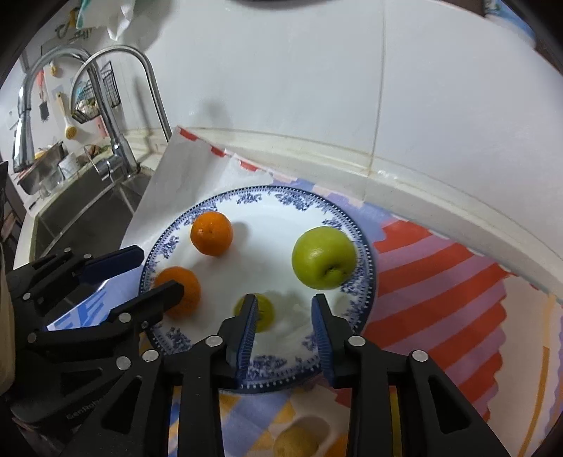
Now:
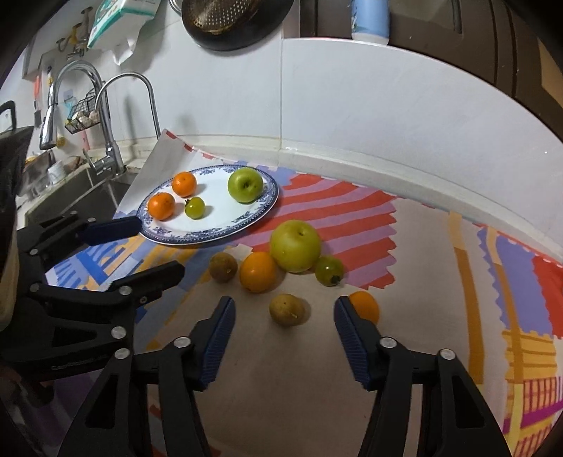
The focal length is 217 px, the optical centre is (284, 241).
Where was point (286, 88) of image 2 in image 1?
[393, 73]
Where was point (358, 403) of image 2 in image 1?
out of view
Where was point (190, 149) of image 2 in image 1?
[221, 155]
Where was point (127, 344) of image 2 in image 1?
on the gripper
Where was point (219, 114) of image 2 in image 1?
[266, 102]
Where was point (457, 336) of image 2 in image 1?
out of view
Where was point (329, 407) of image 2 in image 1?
out of view
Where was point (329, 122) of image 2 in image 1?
[458, 149]
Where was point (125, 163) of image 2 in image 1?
[139, 161]
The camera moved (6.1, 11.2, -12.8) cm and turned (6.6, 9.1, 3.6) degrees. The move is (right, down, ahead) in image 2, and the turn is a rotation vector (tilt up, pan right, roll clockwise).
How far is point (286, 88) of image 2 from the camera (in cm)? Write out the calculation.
Match in image 1: (393, 73)
Lens distortion: too large to triangulate
Depth: about 28.7 cm
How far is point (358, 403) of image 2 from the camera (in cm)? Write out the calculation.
Match in image 1: out of view, so can't triangulate
Depth: about 11.9 cm
